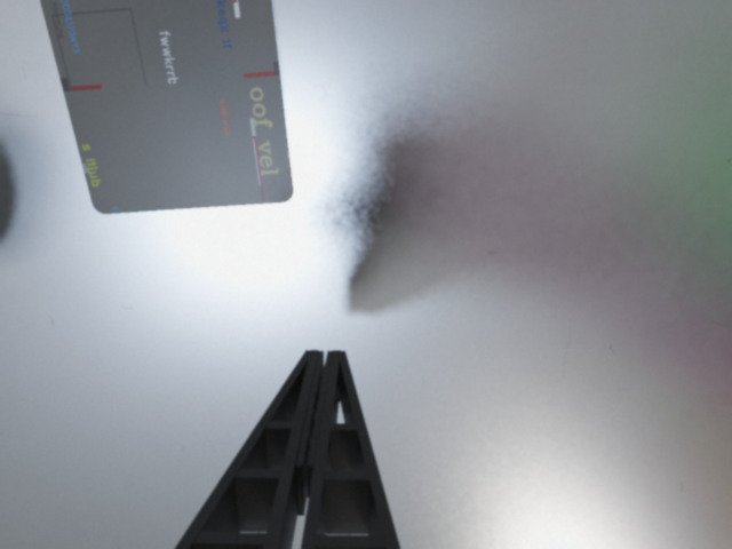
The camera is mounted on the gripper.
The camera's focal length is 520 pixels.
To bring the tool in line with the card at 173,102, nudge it left.
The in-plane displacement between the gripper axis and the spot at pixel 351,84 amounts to 5 mm to the right and 62 mm up.
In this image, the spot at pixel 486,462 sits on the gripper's right.
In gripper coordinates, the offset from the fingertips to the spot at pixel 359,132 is 7 mm to the right, 51 mm up and 30 mm forward.
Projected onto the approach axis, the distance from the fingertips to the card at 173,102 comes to 30 mm.
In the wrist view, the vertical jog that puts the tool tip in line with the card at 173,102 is 58 mm up.
